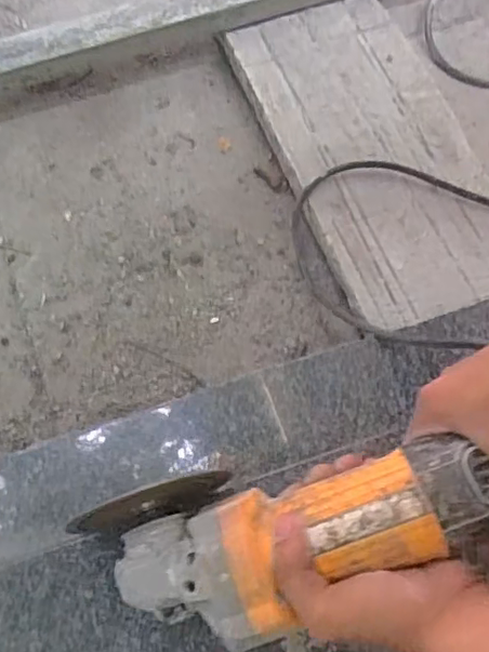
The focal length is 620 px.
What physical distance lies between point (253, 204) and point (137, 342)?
16.2 centimetres

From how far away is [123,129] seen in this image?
0.57 metres

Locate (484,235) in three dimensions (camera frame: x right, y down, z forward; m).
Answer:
(0.190, -0.073, 0.507)

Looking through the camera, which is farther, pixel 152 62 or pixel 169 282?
pixel 152 62

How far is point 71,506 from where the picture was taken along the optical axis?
0.41 m

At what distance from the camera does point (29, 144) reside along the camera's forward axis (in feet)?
1.84

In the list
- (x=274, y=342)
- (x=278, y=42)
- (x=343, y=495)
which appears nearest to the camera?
(x=343, y=495)

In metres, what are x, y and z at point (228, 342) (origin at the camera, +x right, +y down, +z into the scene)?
(-0.013, 0.013, 0.502)

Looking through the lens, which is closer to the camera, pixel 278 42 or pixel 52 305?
pixel 52 305

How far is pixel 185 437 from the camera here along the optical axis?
0.42 m

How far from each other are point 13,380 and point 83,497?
127 mm

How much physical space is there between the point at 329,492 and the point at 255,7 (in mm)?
436

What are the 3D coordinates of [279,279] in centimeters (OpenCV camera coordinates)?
(2.9, -3.9, 52.0)

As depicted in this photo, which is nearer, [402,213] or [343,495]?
[343,495]

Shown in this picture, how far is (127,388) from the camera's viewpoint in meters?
0.48

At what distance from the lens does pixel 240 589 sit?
314 mm

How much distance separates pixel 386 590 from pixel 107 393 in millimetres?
257

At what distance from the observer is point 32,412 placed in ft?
1.55

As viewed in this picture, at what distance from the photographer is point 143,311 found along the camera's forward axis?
0.50 metres

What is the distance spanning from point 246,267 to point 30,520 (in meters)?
0.25

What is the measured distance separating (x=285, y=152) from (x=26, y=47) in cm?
24.4

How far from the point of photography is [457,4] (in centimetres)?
61.3

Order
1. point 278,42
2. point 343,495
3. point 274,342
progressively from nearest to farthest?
point 343,495 < point 274,342 < point 278,42
